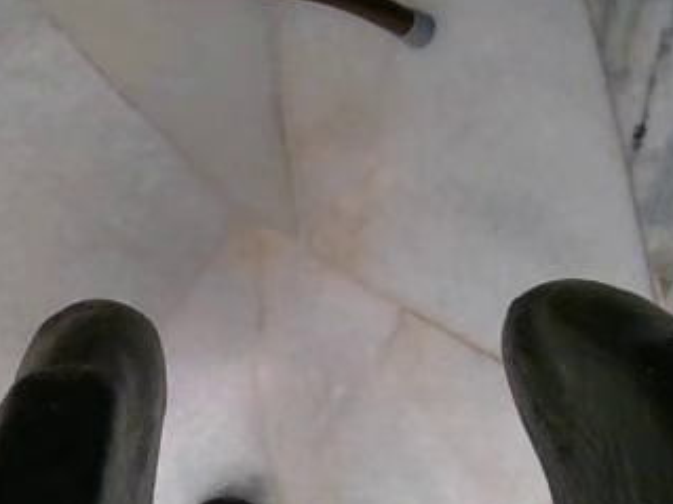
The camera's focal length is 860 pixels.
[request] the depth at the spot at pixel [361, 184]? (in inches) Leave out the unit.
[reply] 26.1
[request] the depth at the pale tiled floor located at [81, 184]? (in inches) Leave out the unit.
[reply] 25.4
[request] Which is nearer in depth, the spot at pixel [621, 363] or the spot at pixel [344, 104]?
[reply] spot at pixel [621, 363]
